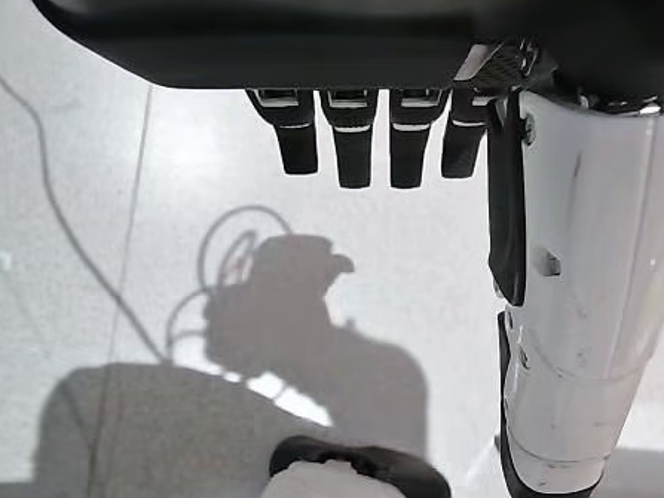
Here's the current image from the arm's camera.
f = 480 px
Compute the depth of the surface at (195, 275) in camera coordinates. I need it in mm. 520 millimeters.
What's the z-distance of the surface at (473, 283) from the camera? I need it in mm. 545 millimeters.
does the surface at (409, 198) exceed 300 millimeters in distance from the camera
Return a boolean. True
Measure the straight-line distance from the surface at (654, 397) to the surface at (23, 385). I need it in mm. 658 millimeters.
Say whether the surface at (654, 397) is located less than 250 millimeters from the camera that shot this. Return a boolean. False
